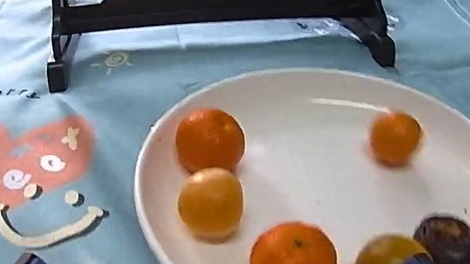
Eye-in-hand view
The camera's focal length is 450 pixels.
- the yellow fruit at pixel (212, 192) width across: 0.037 meters.
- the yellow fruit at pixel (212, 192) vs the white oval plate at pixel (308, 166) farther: The white oval plate.
